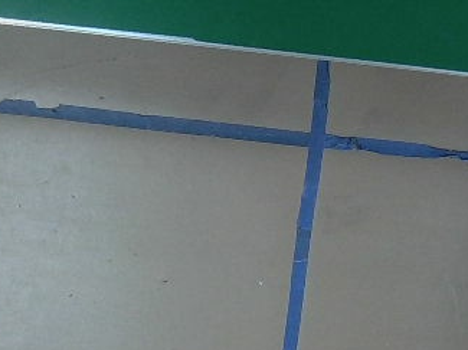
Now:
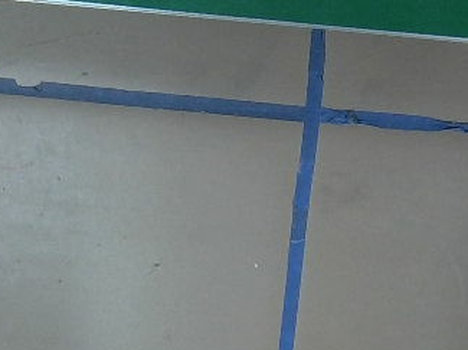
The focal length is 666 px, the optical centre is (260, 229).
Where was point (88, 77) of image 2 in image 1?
[104, 100]
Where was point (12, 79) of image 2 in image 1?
[31, 102]
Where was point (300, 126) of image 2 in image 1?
[304, 150]
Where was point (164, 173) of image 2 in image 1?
[175, 193]
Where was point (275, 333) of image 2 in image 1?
[278, 349]
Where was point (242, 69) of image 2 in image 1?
[251, 96]
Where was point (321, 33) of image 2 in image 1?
[327, 64]
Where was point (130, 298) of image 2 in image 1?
[138, 313]
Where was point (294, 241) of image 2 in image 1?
[297, 260]
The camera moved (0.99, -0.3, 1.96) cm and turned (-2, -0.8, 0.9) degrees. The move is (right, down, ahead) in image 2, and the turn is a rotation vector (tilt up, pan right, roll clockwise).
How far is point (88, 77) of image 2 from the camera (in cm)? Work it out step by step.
Match in image 1: (104, 100)
Lens distortion: small
With the camera's turn undone = (104, 100) rotated by (2, 0.8, -0.9) degrees = (110, 79)
Disparity in x = 110 − 88 = 22 px
Pixels from centre = 110 − 260 = -150 px
Depth = (focal length × move right − pixels from centre × move ahead) / disparity = (666 × 0.99 − (-150) × 1.96) / 22 = (659.34 − (-294)) / 22 = 953.34 / 22 = 43.3 cm
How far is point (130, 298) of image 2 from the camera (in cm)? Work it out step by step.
Match in image 1: (138, 313)
Lens distortion: small
With the camera's turn undone = (138, 313) rotated by (2, 0.8, -0.9) degrees = (149, 291)
Disparity in x = 149 − 130 = 19 px
Pixels from centre = 149 − 260 = -111 px
Depth = (focal length × move right − pixels from centre × move ahead) / disparity = (666 × 0.99 − (-111) × 1.96) / 19 = (659.34 − (-217.56)) / 19 = 876.9 / 19 = 46.2 cm
